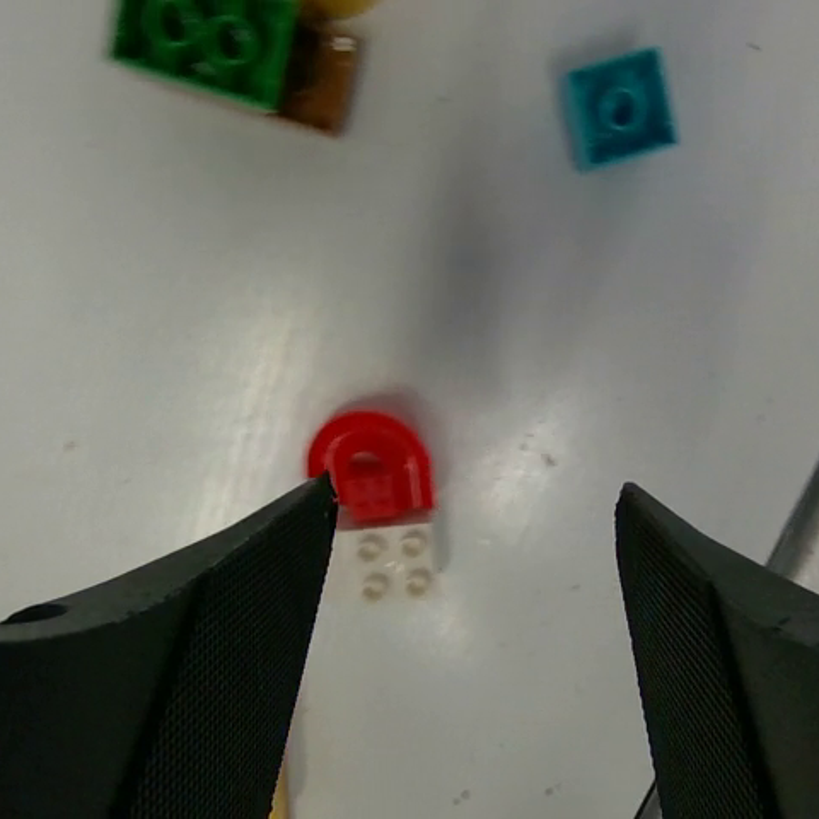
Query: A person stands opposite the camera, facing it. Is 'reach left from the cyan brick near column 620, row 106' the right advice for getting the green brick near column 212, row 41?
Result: no
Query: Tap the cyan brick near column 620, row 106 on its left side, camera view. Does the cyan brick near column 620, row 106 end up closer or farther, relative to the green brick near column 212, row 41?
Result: farther
